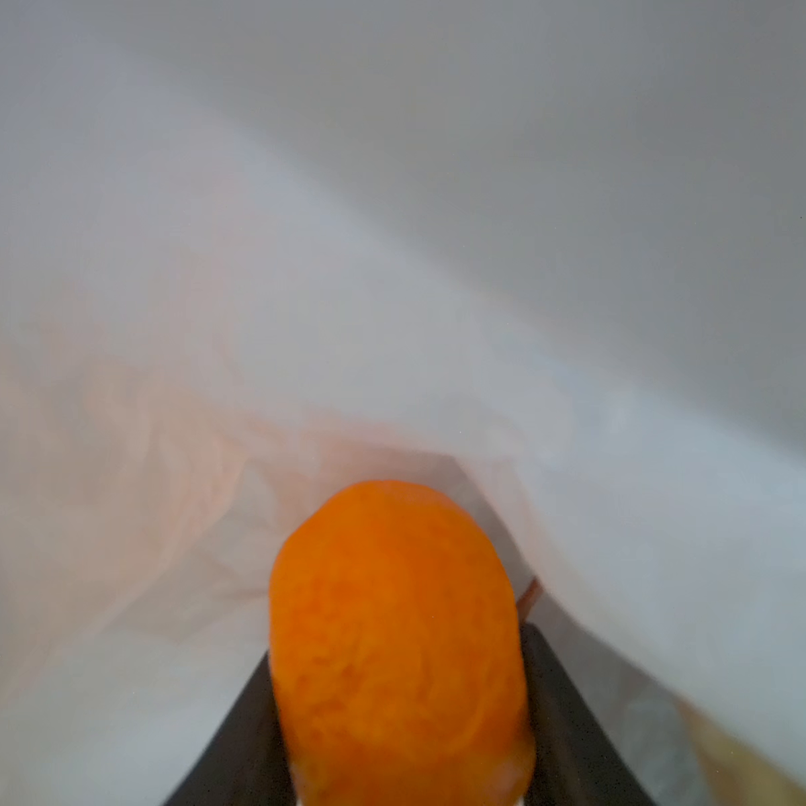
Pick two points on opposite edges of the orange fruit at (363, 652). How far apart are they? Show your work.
Physical size ~ 4.2 cm
Edges: (270, 665), (517, 633)
Size in pixels = sqrt((517 - 270)**2 + (665 - 633)**2) = 249 px
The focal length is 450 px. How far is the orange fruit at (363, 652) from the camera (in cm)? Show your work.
Distance from the camera = focal length * physical size / size in pixels = 450 * 4.2 / 249 = 7.6 cm
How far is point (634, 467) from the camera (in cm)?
11.2
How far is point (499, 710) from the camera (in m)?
0.072
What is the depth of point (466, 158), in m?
0.148
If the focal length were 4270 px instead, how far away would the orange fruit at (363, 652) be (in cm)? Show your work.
Distance from the camera = focal length * physical size / size in pixels = 4270 * 4.2 / 249 = 72.0 cm
